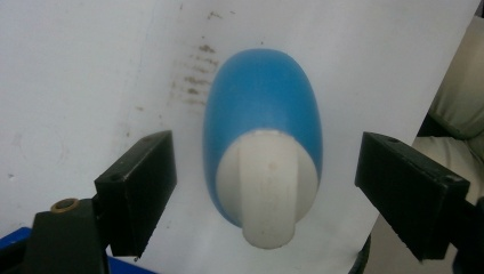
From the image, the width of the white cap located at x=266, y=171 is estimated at 3.2cm.
